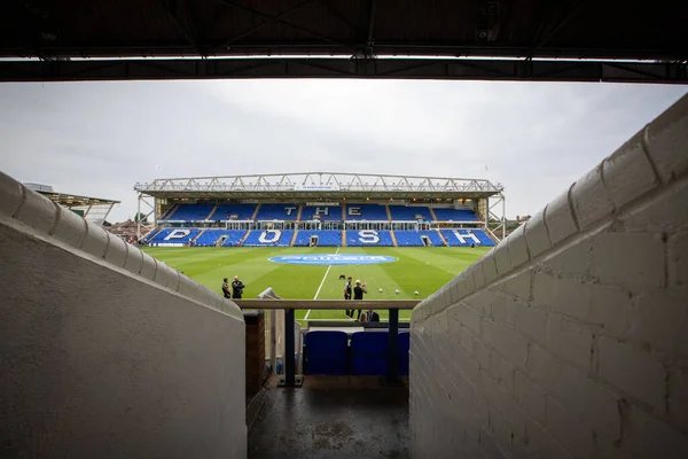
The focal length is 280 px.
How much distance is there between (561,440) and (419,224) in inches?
1905

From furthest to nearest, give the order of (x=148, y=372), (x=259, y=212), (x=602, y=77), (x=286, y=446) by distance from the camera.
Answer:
(x=259, y=212) → (x=602, y=77) → (x=286, y=446) → (x=148, y=372)

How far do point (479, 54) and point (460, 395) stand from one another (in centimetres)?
676

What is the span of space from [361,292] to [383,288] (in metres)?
4.25

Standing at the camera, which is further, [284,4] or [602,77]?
[602,77]

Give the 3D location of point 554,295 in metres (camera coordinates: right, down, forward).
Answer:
(0.83, 0.26, 1.09)

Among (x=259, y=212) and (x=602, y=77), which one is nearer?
(x=602, y=77)

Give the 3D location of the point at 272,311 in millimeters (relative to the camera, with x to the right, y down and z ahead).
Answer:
(-1705, 1950, 6625)

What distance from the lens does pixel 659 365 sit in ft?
2.26

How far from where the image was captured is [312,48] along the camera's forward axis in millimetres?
6043

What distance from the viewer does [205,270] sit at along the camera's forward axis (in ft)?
64.3

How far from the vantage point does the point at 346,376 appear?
5.98m

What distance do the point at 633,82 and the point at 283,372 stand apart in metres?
10.3

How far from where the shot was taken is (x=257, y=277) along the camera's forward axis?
17.6m

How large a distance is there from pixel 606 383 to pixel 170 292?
2.06 metres

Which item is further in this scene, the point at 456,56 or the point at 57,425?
the point at 456,56

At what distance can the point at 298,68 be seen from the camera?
21.4 feet

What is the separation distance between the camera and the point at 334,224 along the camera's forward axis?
4762 cm

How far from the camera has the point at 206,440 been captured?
2275 mm

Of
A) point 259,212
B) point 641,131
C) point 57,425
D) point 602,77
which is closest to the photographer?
point 641,131

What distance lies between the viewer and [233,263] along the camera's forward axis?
75.9 feet

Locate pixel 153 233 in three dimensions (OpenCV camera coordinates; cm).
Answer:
(-3017, 63, 4400)

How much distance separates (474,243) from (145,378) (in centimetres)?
4496
